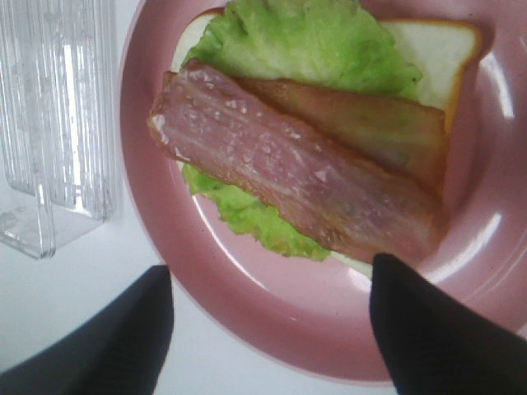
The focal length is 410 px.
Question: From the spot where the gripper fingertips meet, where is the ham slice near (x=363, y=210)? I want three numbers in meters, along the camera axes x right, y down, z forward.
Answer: (0.038, -0.021, 0.037)

